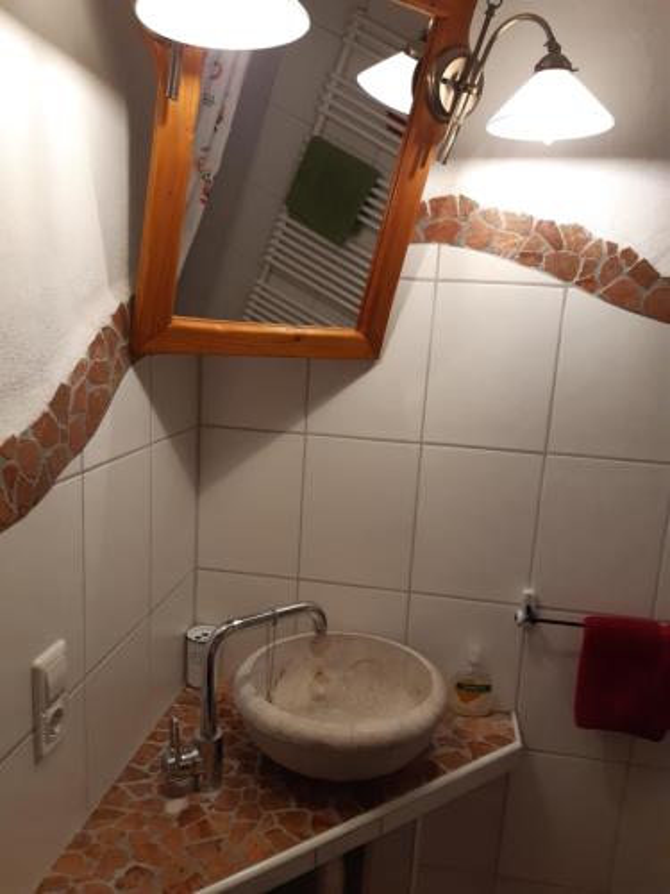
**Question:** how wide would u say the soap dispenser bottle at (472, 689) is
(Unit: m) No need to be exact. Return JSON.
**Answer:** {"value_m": 0.09}

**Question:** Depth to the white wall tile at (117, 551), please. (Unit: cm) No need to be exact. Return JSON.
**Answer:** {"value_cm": 147}

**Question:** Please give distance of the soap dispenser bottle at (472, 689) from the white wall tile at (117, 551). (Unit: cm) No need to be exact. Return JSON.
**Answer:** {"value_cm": 82}

